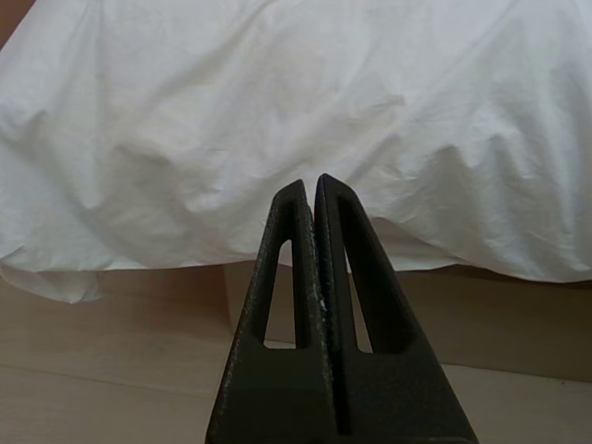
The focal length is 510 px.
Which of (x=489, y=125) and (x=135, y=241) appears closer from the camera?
(x=489, y=125)

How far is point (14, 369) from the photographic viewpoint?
87.8 centimetres

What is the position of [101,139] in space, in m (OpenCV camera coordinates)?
(-0.210, -0.089, 0.536)

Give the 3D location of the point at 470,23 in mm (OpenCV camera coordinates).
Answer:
(162, -185, 482)

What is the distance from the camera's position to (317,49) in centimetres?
50.6

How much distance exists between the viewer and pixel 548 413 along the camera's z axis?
837 millimetres

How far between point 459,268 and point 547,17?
36.4 cm

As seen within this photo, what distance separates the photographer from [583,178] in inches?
19.30

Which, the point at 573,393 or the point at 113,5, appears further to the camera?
the point at 573,393

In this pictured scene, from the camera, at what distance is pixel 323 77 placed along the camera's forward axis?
502 mm

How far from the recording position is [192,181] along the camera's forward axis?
21.05 inches

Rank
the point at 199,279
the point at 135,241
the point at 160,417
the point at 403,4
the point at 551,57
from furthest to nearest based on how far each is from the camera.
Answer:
the point at 199,279 > the point at 160,417 > the point at 135,241 > the point at 403,4 > the point at 551,57

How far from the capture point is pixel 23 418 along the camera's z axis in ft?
2.651

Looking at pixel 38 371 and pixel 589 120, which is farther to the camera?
pixel 38 371

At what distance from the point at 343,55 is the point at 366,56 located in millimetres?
23

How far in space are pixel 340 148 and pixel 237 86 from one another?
125mm

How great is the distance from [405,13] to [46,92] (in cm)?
37.7

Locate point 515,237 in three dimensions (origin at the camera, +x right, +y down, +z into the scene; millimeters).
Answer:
(229, 16, 547)

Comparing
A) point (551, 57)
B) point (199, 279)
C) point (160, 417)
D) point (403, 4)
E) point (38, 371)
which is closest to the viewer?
point (551, 57)

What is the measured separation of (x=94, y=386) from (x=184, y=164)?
0.526 m

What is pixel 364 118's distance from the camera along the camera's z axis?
1.598ft

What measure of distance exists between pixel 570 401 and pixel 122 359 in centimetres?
76.0

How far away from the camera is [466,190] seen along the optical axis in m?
0.504
